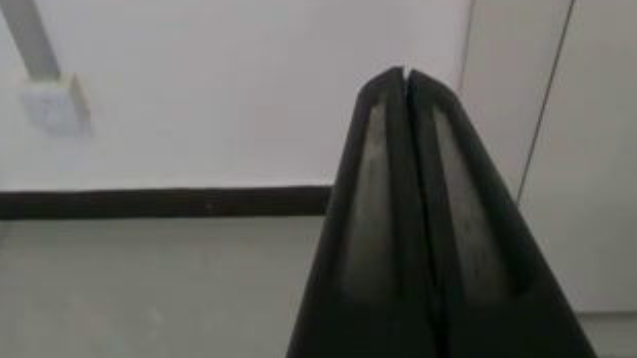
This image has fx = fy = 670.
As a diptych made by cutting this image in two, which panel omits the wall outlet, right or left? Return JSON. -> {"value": "right"}
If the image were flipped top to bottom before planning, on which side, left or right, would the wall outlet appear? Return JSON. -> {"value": "left"}
